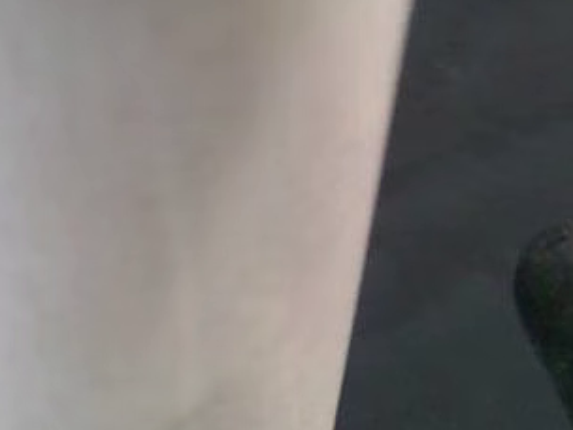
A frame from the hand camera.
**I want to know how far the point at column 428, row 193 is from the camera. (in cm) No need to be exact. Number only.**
32

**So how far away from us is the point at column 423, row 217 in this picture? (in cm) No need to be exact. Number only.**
31

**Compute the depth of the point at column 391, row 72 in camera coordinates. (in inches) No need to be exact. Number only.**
2

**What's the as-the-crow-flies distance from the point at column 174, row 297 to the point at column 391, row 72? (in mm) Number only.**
22

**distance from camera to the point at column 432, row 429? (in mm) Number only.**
235

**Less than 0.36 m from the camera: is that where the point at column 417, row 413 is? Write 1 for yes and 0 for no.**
1

